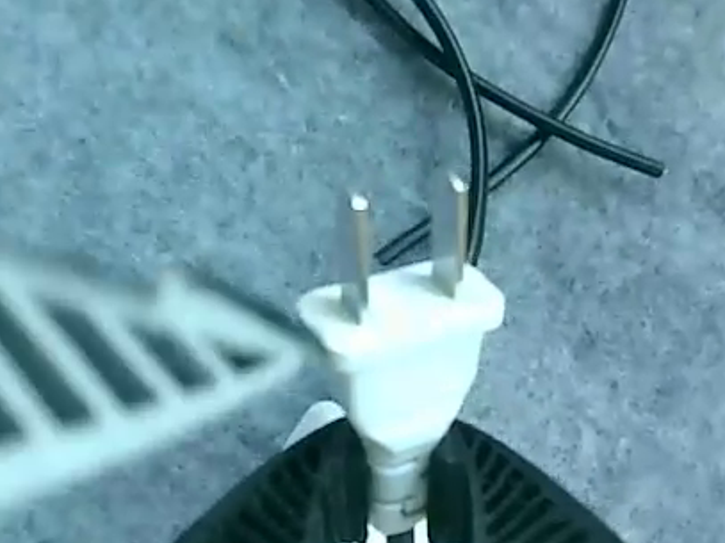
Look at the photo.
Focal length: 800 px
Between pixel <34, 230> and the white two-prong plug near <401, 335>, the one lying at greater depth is pixel <34, 230>.
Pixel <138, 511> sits 162 millimetres from the camera.
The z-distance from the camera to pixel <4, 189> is 165 millimetres.
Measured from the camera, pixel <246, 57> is 167 millimetres away.
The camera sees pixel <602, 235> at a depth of 165 millimetres.
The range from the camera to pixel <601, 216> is 166 millimetres.
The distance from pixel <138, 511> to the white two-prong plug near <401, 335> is 86 millimetres.
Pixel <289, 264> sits 165 millimetres from the camera.
